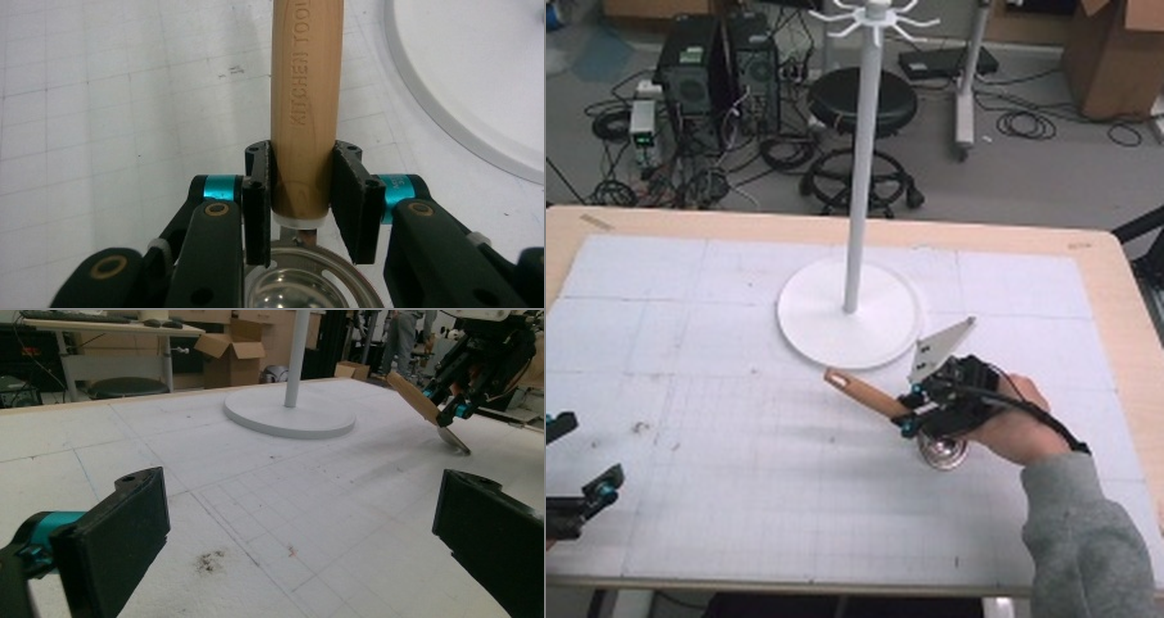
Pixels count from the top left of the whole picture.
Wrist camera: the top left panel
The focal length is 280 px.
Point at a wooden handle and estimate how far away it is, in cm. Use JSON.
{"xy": [303, 96], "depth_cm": 8.5}
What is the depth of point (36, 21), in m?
0.177
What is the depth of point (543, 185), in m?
0.153
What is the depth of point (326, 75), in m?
0.085
